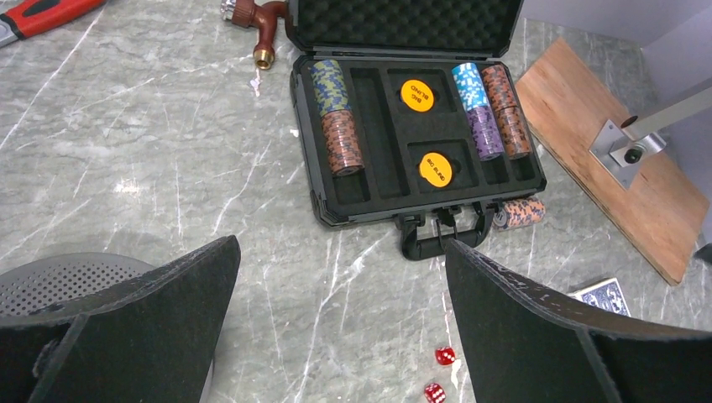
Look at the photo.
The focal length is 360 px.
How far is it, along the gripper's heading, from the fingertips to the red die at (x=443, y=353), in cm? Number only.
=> 5.6
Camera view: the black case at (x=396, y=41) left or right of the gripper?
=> right
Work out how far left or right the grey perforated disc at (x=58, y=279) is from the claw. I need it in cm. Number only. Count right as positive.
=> -23.1
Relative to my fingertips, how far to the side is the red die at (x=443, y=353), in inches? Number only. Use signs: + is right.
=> 4.4
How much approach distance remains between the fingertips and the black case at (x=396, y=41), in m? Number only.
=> 0.400
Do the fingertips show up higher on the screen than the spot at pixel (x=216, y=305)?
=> yes
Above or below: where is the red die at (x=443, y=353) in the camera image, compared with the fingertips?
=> below
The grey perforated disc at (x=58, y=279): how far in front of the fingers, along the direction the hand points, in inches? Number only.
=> 2.0
